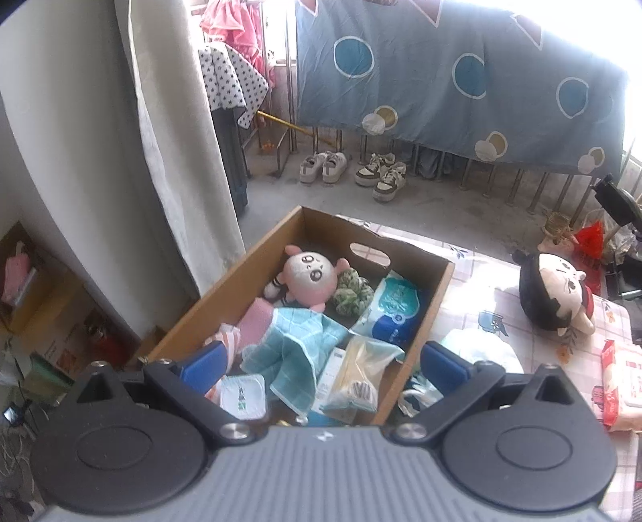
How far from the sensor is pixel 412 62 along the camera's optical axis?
42.85 inches

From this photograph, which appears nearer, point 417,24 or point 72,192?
point 72,192

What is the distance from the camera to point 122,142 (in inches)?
23.41

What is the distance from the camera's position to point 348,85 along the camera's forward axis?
1.307 metres

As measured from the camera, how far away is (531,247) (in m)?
1.194

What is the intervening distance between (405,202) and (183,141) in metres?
1.047

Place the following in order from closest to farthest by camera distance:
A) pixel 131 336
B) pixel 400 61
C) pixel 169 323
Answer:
pixel 131 336, pixel 169 323, pixel 400 61

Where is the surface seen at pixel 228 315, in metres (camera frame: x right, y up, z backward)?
(-0.146, -0.064, -0.446)

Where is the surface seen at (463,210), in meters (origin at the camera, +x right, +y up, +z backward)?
(0.702, 0.318, -1.363)

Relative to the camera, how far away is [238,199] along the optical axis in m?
1.298

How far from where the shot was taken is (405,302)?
45.6cm

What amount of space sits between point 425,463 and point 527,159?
1585 mm

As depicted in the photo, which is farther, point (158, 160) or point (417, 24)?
point (417, 24)

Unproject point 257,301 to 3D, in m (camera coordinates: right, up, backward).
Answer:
(-0.109, -0.045, -0.487)

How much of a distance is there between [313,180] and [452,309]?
3.972 ft

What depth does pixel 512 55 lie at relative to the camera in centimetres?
82.7

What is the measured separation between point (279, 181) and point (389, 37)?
953 mm

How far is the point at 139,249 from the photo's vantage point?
732mm

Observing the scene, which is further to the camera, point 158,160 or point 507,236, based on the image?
point 507,236

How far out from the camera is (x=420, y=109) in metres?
1.244

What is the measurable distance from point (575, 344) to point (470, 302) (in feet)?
0.842

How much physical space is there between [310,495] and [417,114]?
1548 millimetres

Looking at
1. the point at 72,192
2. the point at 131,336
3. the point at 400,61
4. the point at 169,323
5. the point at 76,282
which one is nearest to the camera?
the point at 72,192
